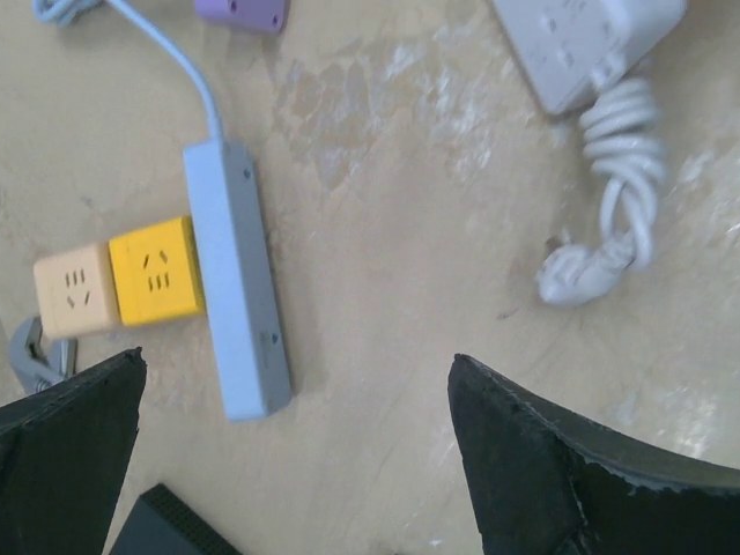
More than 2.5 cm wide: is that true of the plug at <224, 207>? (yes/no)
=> Yes
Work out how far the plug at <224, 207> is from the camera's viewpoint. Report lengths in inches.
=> Approx. 11.6 in
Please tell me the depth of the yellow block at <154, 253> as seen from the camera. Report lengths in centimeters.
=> Approx. 30.2 cm
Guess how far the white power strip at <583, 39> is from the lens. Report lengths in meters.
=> Approx. 0.215 m
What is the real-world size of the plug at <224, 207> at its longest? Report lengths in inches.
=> Approx. 6.5 in
